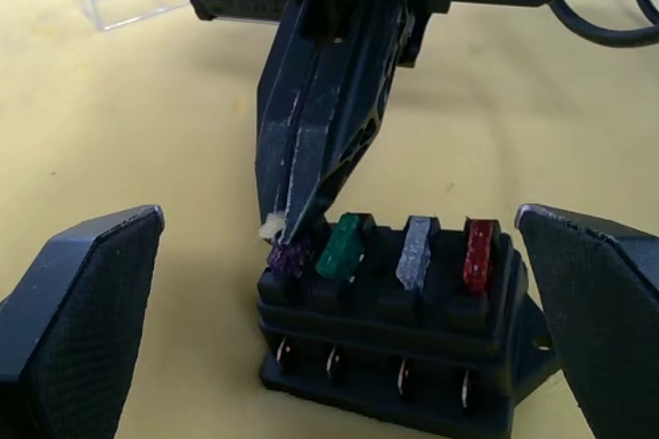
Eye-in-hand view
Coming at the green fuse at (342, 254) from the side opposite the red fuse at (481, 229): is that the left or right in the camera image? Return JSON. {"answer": "left"}
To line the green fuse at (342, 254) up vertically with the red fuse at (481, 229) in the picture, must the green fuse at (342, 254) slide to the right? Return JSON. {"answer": "yes"}
